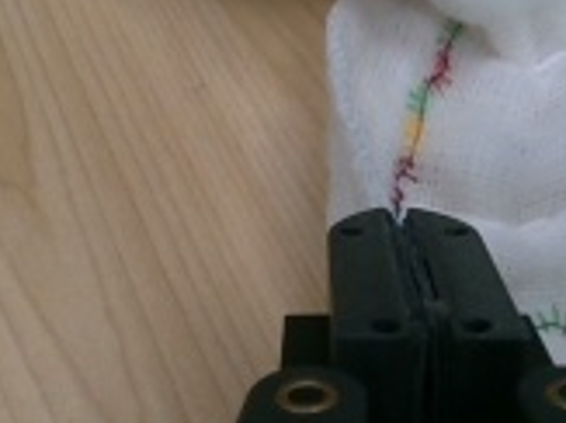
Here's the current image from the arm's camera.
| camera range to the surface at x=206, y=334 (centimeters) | 12.8 |
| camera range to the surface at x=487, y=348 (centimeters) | 7.5 |
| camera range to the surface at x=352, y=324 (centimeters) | 7.8 |
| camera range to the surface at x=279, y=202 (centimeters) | 14.0 |
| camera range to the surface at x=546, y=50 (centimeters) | 15.8 |
